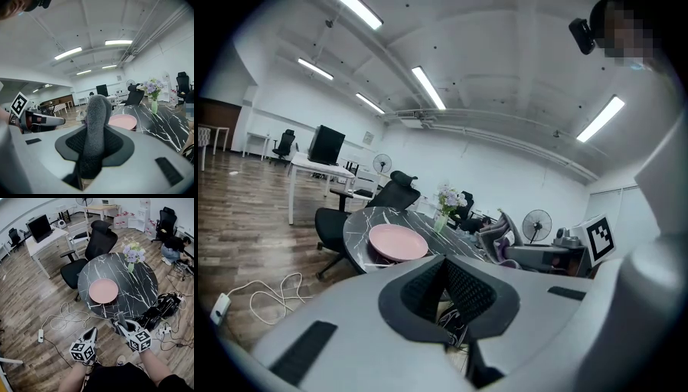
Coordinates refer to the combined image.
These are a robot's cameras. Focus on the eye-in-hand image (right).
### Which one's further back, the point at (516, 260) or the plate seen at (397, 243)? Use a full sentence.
Of the point at (516, 260) and the plate seen at (397, 243), the one farther from the camera is the plate seen at (397, 243).

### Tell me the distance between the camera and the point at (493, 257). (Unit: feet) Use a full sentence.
Seen from the camera, the point at (493, 257) lies at a depth of 0.5 feet.

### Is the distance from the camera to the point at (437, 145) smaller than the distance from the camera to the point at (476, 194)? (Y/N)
N

